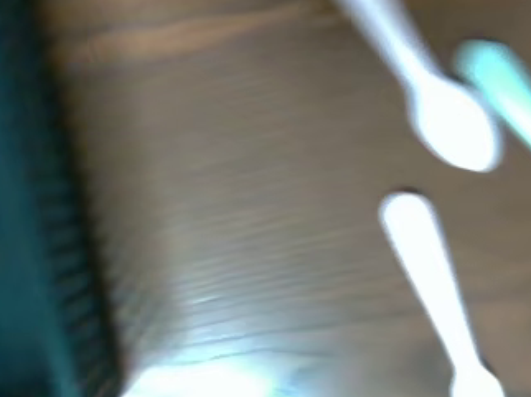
Which direction, left or right, would a camera pan that heads away from the white handle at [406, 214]?
Answer: left
Is the white handle most distant from the right or left edge of the photo?
Answer: left
